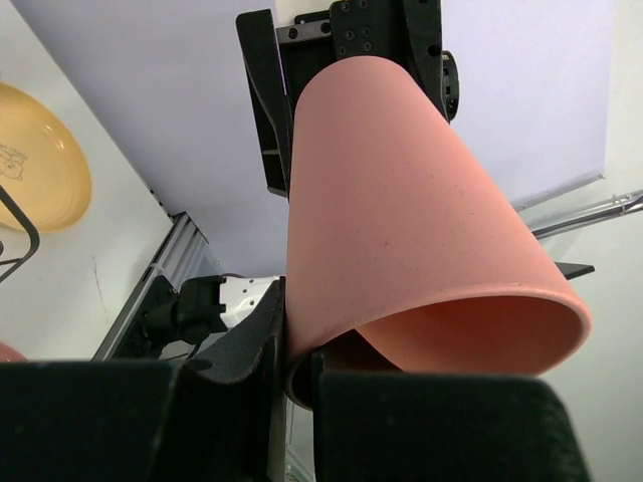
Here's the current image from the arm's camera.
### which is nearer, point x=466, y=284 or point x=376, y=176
Point x=466, y=284.

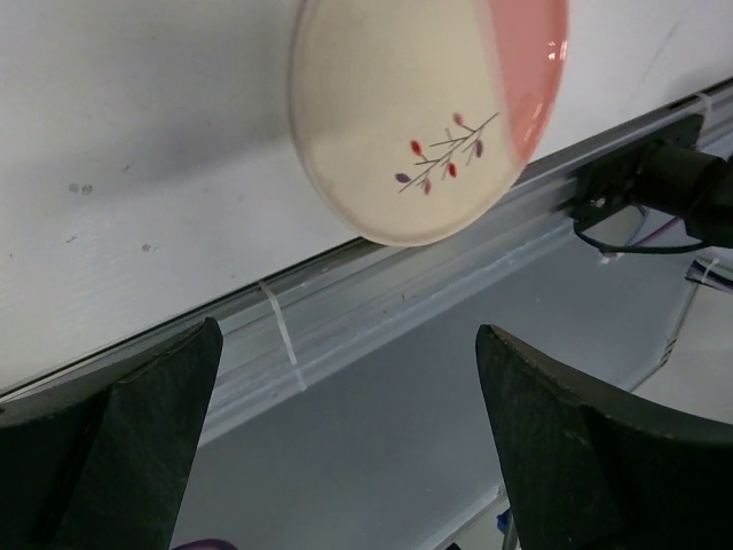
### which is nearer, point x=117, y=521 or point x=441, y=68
Point x=117, y=521.

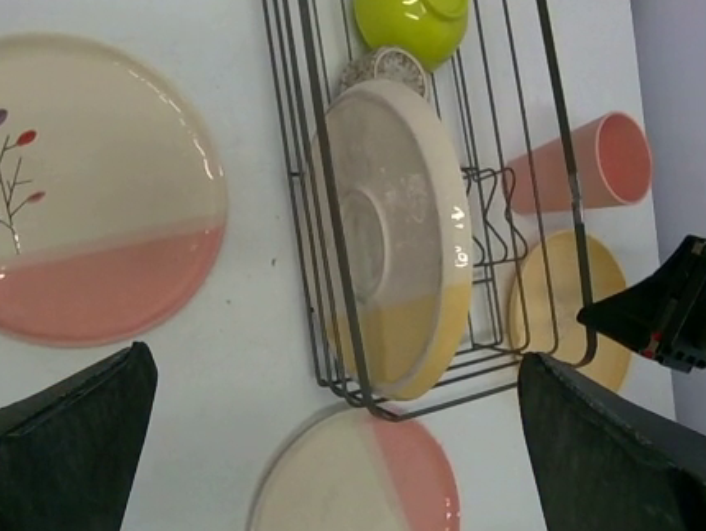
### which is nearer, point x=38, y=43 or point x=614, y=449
Point x=614, y=449.

